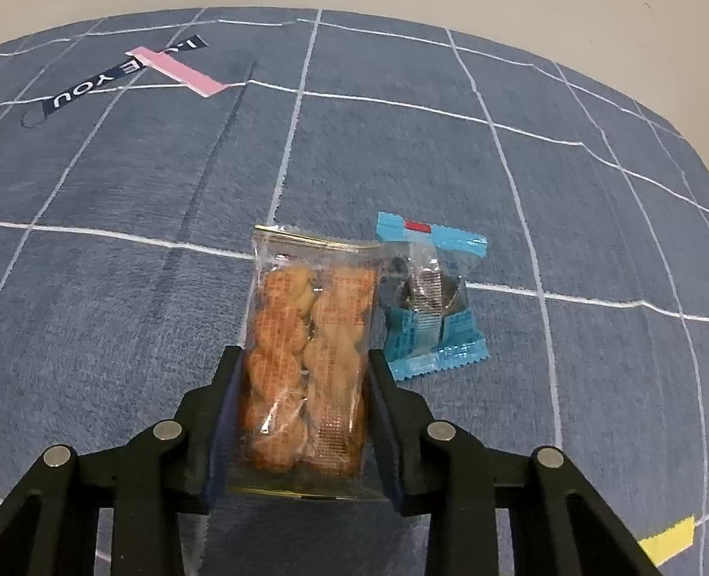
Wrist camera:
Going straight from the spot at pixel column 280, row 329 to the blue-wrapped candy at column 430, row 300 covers 5 cm.
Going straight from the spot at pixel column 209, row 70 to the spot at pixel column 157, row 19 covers 15 cm.
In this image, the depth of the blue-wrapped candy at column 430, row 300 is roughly 12 cm.
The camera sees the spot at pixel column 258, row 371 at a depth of 11 cm.
